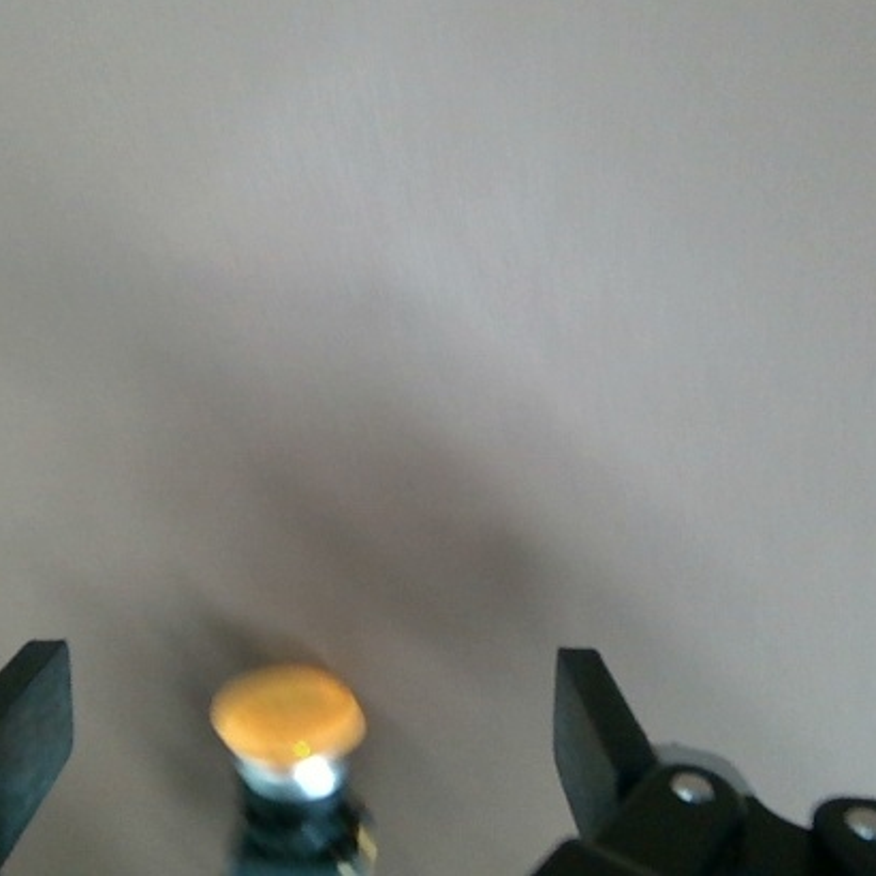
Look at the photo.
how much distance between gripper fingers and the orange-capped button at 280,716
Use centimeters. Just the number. 7.4
